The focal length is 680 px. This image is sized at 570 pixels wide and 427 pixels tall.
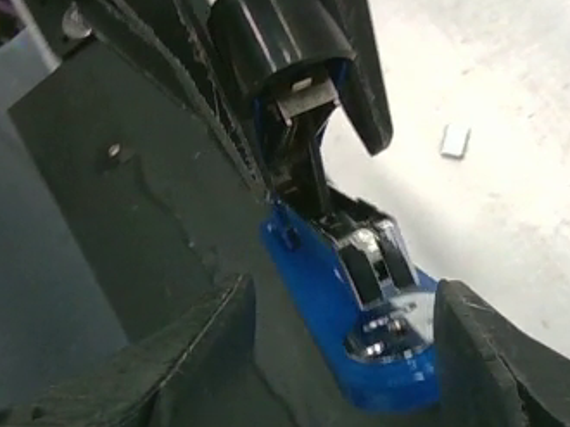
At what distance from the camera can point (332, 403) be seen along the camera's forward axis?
404 mm

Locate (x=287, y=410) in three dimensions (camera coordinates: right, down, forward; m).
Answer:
(0.002, 0.119, 0.413)

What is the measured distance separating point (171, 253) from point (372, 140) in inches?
12.15

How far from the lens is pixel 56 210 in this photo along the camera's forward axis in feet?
1.64

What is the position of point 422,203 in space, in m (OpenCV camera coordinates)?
(0.083, -0.006, 0.403)

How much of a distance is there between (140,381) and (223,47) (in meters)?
0.08

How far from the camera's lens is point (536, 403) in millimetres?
75

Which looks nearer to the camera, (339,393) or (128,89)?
(339,393)

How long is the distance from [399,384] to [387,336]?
0.01 meters

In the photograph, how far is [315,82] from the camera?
15.0 cm

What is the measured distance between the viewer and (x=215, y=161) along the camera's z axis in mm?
460

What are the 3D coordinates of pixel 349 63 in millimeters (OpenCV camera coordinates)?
(15, -33, 151)

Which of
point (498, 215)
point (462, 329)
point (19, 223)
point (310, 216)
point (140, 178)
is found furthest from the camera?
point (19, 223)

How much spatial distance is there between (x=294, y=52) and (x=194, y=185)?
330mm

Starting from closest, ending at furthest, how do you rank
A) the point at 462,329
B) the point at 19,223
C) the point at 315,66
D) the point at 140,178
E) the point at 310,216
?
the point at 462,329, the point at 315,66, the point at 310,216, the point at 140,178, the point at 19,223

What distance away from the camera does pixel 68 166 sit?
50.1 cm

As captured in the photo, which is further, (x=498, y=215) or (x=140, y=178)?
(x=140, y=178)

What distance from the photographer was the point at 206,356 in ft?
0.33

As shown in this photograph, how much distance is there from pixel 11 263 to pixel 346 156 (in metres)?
0.26

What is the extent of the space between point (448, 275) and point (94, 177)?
0.26 meters

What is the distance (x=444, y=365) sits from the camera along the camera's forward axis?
0.415ft

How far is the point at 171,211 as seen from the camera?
0.47 meters
